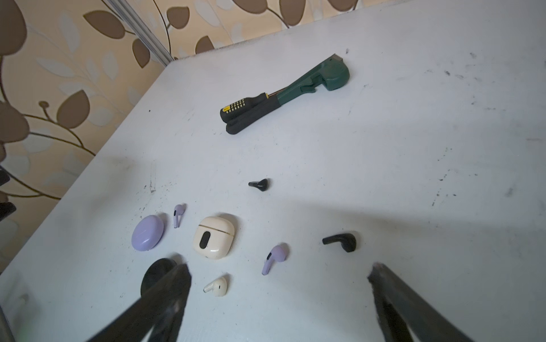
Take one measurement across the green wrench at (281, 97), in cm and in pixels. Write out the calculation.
Physical size: about 21.8 cm
Edge pixels: (226, 124), (346, 66)
Apparent size = sqrt((346 - 226)^2 + (124 - 66)^2) = 133 px
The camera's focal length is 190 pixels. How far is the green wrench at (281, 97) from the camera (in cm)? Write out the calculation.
Depth = focal length * physical size / apparent size = 190 * 21.8 / 133 = 31.1 cm
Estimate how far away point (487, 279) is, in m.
0.14
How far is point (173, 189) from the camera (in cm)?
33.7
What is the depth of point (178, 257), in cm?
26.3
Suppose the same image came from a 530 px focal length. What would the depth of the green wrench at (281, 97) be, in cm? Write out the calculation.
Depth = focal length * physical size / apparent size = 530 * 21.8 / 133 = 86.9 cm
